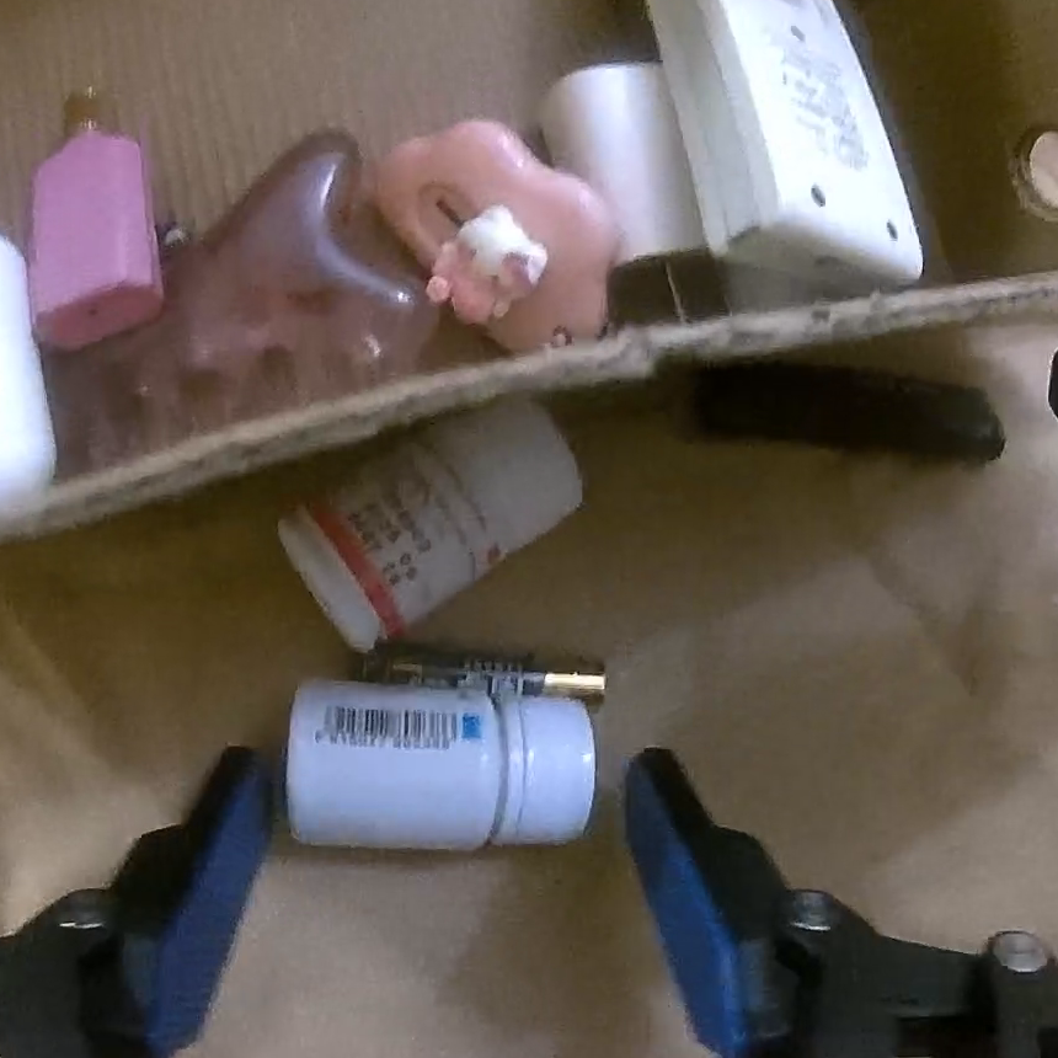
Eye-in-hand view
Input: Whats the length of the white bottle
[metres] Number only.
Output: 0.047
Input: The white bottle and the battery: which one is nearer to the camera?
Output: white bottle
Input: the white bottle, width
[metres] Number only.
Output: 0.026
